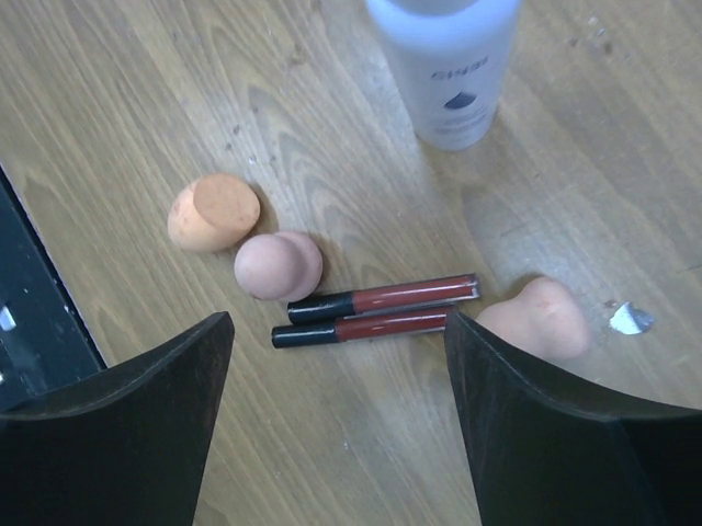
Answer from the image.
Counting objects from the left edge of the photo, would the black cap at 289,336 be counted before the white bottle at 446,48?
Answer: yes
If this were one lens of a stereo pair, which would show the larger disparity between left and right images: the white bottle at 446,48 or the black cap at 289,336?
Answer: the white bottle
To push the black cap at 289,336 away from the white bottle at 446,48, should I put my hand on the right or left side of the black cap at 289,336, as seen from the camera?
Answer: right
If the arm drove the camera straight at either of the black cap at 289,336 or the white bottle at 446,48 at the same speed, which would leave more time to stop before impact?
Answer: the black cap
